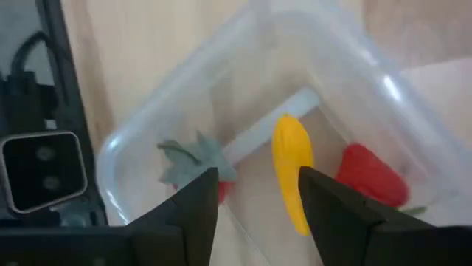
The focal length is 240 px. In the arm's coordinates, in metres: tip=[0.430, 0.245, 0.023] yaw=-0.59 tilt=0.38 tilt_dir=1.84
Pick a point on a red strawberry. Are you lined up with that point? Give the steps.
Red strawberry: pixel (366, 174)
Where the gripper would land: (268, 162)
Gap right in the picture ~ 0.048 m
Gap up in the picture ~ -0.002 m
Picture right, in the arm's axes = (cos(yaw), sin(yaw)) = (cos(-0.59), sin(-0.59)) = (0.831, -0.556)
Picture up, in the arm's axes = (-sin(yaw), cos(yaw)) = (0.556, 0.831)
Move = gap right * picture right + gap up * picture up = 0.048 * (0.831, -0.556) + (-0.002) * (0.556, 0.831) = (0.039, -0.028) m
New position = tip + move = (0.430, 0.245) + (0.039, -0.028) = (0.469, 0.217) m
Distance to move = sqrt(0.039**2 + (-0.028)**2) = 0.048 m
Lined up (within 0.02 m)? 0.048 >= 0.02, so no
